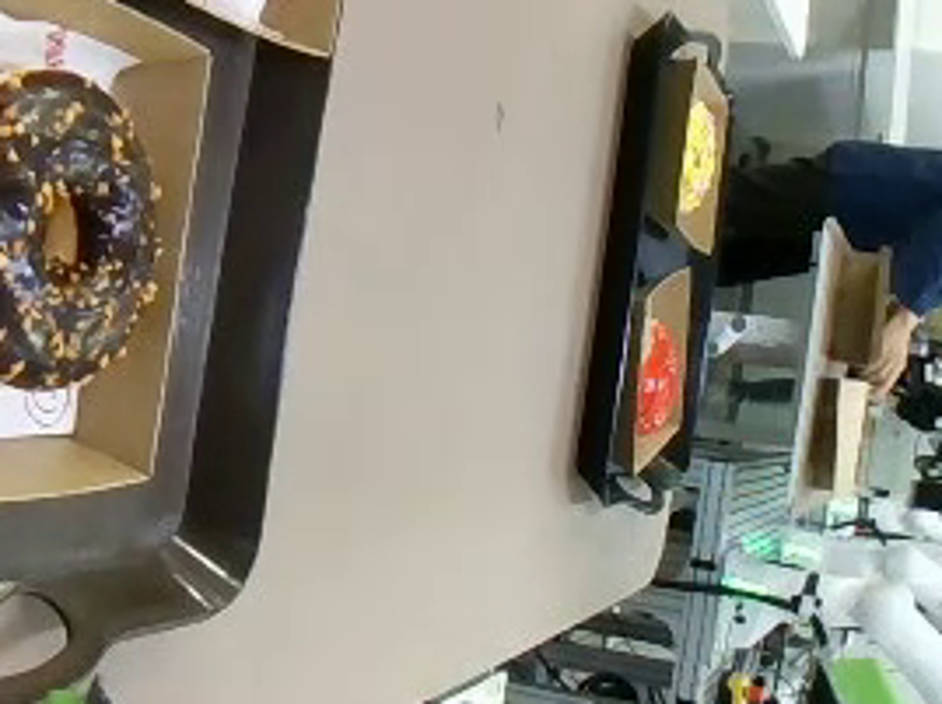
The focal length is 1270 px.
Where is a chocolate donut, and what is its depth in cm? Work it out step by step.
Location: (33, 187)
Endpoints: (33, 71), (33, 387)
Span in pixels = 387 − 71 = 316 px
Actual span ≈ 9.0 cm
Depth = focal length × actual span / span in pixels = 1270 × 9.0 / 316 = 36.2 cm
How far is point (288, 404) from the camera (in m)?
0.571
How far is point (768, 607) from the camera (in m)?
2.715
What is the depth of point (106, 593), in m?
0.435
